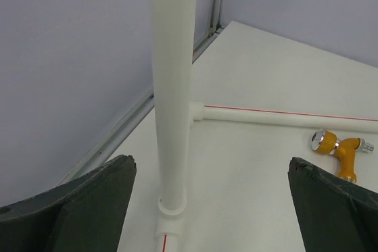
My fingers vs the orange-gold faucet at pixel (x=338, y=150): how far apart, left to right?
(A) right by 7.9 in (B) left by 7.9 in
A
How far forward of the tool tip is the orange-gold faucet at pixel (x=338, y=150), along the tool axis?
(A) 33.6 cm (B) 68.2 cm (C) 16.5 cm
C
